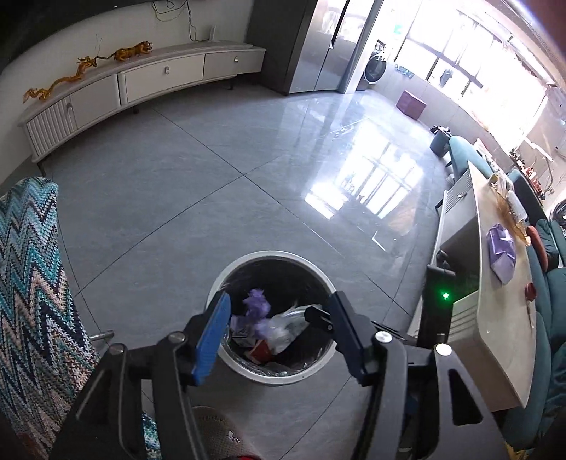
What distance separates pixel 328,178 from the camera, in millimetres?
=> Maybe 1027 millimetres.
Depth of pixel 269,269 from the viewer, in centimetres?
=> Roughly 44.8 centimetres.
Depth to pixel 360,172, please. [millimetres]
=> Roughly 1134 millimetres from the viewpoint.
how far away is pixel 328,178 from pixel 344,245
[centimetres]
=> The distance is about 38.6 centimetres.
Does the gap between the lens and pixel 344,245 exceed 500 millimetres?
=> Yep.
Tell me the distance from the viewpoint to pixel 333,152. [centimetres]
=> Maybe 118.0 centimetres.
